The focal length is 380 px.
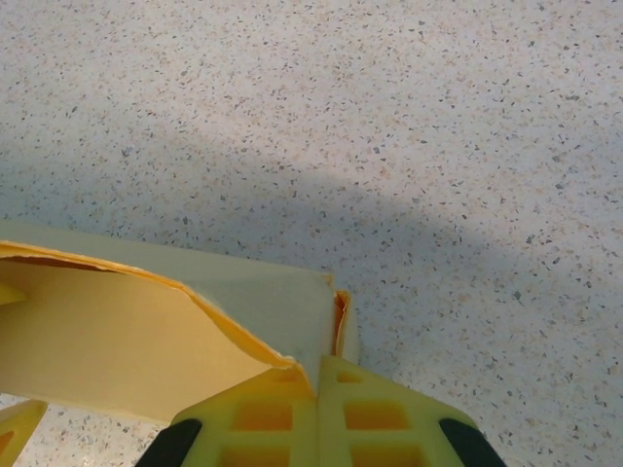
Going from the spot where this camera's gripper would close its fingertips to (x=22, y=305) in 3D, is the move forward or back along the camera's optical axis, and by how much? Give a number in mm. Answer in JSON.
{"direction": "forward", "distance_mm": 18}

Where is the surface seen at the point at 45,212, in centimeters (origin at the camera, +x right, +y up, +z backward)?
(-17.7, 1.6, -24.9)

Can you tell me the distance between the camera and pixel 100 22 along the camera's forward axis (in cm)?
30.7

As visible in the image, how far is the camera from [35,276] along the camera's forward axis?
113 millimetres

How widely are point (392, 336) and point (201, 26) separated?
26.4cm

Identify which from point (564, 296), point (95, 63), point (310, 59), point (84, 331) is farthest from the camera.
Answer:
point (95, 63)

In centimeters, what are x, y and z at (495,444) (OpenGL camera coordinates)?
(8.3, -9.4, -17.1)

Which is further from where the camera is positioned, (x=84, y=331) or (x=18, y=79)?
(x=18, y=79)

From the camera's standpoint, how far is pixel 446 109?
0.23 meters

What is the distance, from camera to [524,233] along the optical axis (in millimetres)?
202

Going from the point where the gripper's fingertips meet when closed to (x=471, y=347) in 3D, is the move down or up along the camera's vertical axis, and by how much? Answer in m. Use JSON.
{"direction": "down", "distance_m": 0.020}

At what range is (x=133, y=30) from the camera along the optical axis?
0.30 meters

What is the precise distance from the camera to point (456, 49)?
0.818ft

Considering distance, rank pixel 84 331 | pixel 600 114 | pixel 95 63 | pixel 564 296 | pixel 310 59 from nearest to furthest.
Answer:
pixel 84 331
pixel 564 296
pixel 600 114
pixel 310 59
pixel 95 63

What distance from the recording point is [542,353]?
18.1cm

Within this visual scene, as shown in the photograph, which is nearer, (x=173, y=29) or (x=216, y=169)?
(x=216, y=169)

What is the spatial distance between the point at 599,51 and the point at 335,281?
0.716 ft

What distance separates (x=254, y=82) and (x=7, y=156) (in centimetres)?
18.6

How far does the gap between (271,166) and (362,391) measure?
0.18 metres

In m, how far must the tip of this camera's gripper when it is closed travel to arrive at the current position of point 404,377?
0.11

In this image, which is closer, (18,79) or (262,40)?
(262,40)

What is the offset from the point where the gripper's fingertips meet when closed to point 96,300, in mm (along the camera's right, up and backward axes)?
(-63, 17, -15)

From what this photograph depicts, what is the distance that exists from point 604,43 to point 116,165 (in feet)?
1.06

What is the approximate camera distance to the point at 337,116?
0.24 m

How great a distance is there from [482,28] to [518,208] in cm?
13.2

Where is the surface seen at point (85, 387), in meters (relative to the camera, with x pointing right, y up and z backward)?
(-0.061, -0.040, -0.101)

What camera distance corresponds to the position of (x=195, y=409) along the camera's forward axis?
0.07 meters
